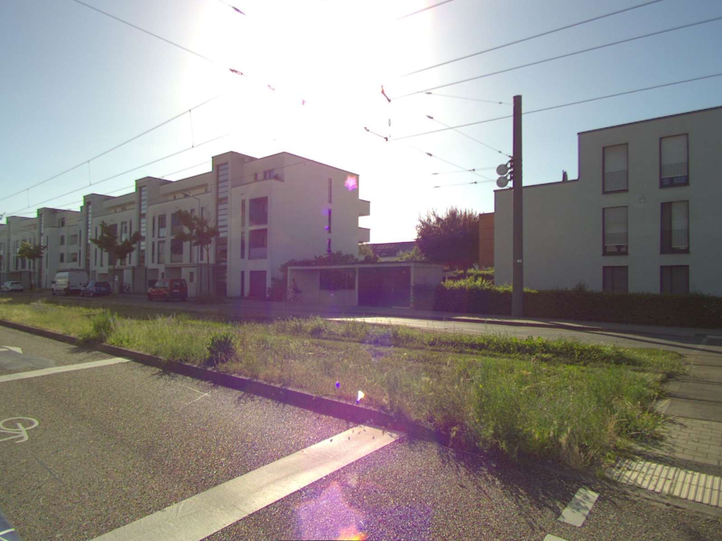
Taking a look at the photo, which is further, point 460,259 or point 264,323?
point 460,259

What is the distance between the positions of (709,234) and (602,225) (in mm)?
4014

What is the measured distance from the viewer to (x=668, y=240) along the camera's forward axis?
21413mm

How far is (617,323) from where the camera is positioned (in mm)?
19007

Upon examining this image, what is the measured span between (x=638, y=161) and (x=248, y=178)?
30.3 metres

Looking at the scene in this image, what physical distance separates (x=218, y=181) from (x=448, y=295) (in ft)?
92.4

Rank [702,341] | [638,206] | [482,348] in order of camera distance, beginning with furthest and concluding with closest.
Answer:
[638,206], [702,341], [482,348]

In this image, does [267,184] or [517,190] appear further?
[267,184]

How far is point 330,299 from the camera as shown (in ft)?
114

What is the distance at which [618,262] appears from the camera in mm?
22457

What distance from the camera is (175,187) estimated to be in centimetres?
4886

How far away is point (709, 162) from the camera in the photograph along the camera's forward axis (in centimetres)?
2055

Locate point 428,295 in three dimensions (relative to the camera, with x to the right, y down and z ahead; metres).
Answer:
(3.54, 1.25, 24.10)

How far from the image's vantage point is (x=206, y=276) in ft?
126

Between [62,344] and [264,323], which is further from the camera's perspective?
[264,323]

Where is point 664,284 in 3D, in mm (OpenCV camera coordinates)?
(13584, 610, 21451)

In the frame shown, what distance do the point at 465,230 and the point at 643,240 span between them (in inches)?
425

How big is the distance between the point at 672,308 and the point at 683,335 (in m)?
3.13

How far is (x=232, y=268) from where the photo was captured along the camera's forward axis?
4004cm

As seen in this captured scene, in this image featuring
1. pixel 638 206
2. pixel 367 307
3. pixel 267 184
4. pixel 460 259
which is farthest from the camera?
pixel 267 184

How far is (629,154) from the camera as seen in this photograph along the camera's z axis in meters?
22.3

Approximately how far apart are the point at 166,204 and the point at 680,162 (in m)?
43.9

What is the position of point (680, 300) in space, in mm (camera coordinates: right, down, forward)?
(11781, 1058, 17699)
